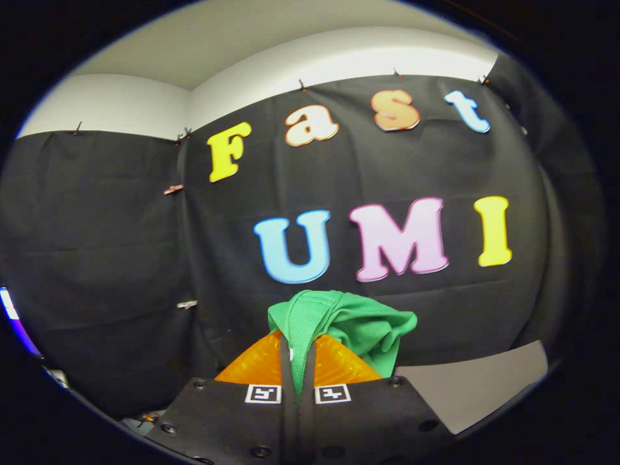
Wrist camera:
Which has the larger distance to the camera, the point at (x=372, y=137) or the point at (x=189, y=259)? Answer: The point at (x=189, y=259).
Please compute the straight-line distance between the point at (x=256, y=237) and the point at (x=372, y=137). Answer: Around 689 mm.
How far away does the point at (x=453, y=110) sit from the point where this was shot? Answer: Around 618 mm.
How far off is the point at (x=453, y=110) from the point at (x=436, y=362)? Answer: Around 1279 mm.
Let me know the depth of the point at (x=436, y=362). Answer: Around 620 mm.
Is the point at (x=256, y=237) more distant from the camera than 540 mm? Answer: Yes.
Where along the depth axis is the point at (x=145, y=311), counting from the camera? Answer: Around 715 mm.
